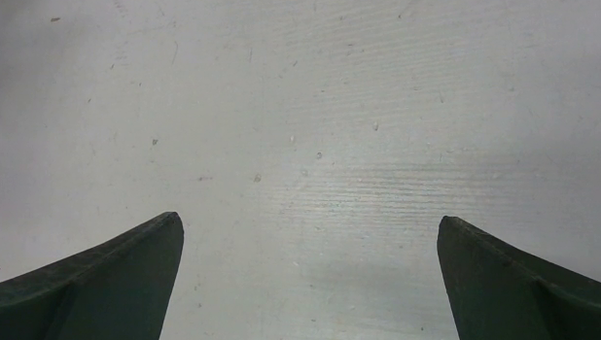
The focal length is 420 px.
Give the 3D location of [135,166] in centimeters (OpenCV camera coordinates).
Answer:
(-12.1, -0.2, 31.4)

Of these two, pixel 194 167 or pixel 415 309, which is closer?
pixel 415 309

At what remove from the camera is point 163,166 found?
303 millimetres

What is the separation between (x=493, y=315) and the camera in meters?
0.102

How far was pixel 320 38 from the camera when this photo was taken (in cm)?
26.7

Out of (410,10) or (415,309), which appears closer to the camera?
(415,309)

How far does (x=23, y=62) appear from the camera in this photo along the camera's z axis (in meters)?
0.400

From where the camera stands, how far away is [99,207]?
32.3 cm

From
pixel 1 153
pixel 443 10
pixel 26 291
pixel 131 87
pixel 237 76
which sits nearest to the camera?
pixel 26 291

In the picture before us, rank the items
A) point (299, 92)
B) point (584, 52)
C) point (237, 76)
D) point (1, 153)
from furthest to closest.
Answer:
point (1, 153)
point (237, 76)
point (299, 92)
point (584, 52)

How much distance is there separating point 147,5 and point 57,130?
0.424ft

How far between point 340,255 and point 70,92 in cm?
27.6

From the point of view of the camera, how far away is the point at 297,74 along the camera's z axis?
269mm

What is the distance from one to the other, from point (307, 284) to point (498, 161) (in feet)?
0.401

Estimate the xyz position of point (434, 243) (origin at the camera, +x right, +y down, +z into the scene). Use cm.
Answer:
(6.9, 3.8, 21.5)

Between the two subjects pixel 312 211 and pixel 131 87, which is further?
pixel 131 87

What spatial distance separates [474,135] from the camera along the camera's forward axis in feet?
0.709

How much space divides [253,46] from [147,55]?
9.7 cm

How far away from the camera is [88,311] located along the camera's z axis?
0.293 ft

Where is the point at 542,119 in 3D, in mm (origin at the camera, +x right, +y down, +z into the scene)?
(120, -25, 203)

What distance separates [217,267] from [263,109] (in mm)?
105

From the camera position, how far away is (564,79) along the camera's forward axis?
20.3cm

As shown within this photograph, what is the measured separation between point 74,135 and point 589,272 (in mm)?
364
